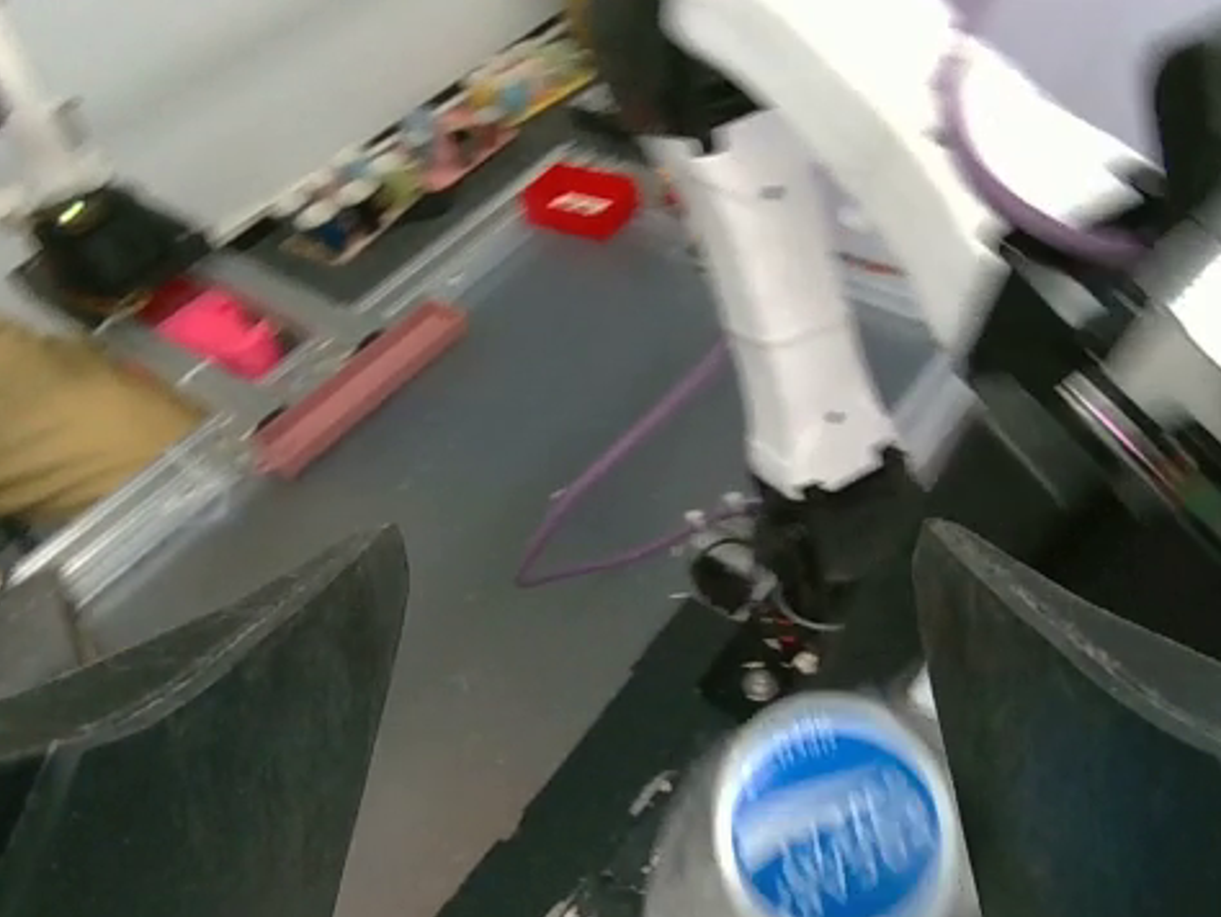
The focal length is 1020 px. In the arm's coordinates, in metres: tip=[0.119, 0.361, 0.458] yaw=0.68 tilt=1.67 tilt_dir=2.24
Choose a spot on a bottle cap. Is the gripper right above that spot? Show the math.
Bottle cap: at (838, 856)
Spot straight below the gripper: below the image
Offset right in the image ≈ 0.021 m
Offset up in the image ≈ -0.048 m (measured in the arm's xy plane; from this camera angle, the point appears above the landing spot)
Image right, in the arm's axes = (cos(yaw), sin(yaw)) = (cos(0.68), sin(0.68)) = (0.778, 0.629)
Image up, in the arm's axes = (-sin(yaw), cos(yaw)) = (-0.629, 0.778)
Move = offset right · image right + offset up · image up = 0.021 · (0.778, 0.629) + (-0.048) · (-0.629, 0.778) = (0.047, -0.024) m
Target = tip + move = (0.119, 0.361) + (0.047, -0.024) = (0.166, 0.337) m
Length of the move = √(0.047² + (-0.024)²) = 0.053 m
Lined up (within 0.02 m)? 0.053 ≥ 0.02, so no
